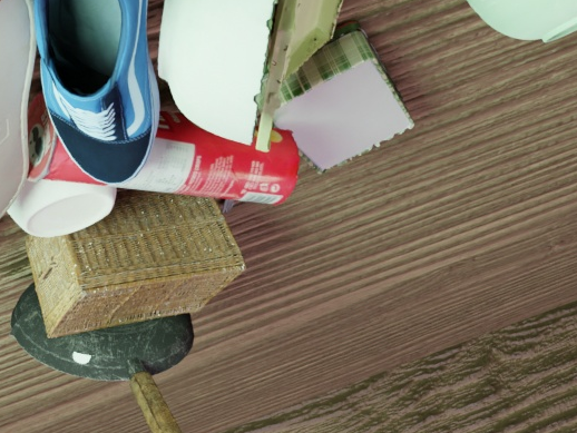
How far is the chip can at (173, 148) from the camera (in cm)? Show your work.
Edge pixels: (30, 136), (299, 166)
Actual span across the view ≈ 22.5 cm
Apparent span = √((299 - 30)² + (166 - 136)²) = 271 px
Focal length ≈ 1020 px
Depth = focal length · actual span / apparent span = 1020 · 22.5 / 271 = 84.7 cm
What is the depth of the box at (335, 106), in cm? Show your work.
Edge pixels: (275, 126), (383, 67)
Actual span across the view ≈ 11.7 cm
Apparent span = √((383 - 275)² + (126 - 67)²) = 123 px
Depth = focal length · actual span / apparent span = 1020 · 11.7 / 123 = 97.0 cm
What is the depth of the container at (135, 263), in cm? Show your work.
Edge pixels: (32, 277), (236, 241)
Actual span across the view ≈ 21.3 cm
Apparent span = √((236 - 32)² + (277 - 241)²) = 207 px
Depth = focal length · actual span / apparent span = 1020 · 21.3 / 207 = 105.0 cm
